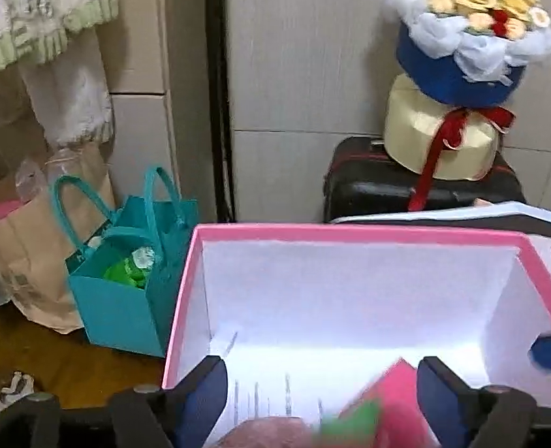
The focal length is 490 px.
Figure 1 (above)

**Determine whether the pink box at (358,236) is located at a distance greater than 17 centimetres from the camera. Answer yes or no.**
yes

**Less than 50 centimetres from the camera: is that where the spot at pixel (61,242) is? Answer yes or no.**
no

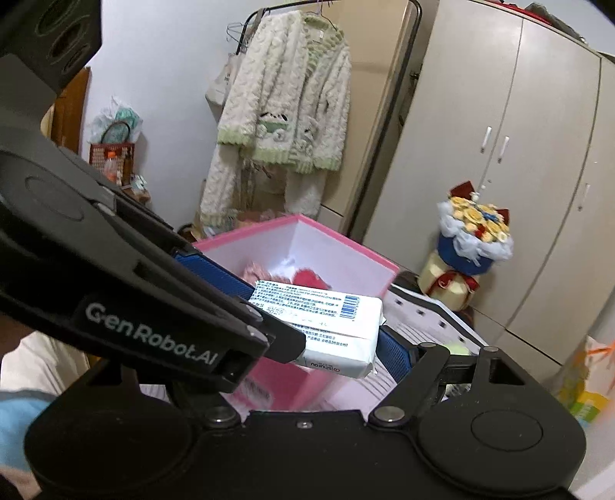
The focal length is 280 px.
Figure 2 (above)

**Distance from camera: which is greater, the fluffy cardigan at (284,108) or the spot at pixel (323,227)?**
the fluffy cardigan at (284,108)

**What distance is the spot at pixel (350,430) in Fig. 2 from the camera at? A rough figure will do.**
5 centimetres

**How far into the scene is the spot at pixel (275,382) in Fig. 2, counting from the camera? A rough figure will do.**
24 centimetres

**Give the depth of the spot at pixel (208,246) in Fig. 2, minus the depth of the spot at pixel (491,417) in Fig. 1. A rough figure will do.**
27 centimetres

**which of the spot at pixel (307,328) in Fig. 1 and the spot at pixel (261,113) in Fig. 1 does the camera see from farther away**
the spot at pixel (261,113) in Fig. 1

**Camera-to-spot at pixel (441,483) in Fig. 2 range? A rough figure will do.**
4 centimetres

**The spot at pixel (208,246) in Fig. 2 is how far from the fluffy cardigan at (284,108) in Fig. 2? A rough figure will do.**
81 centimetres

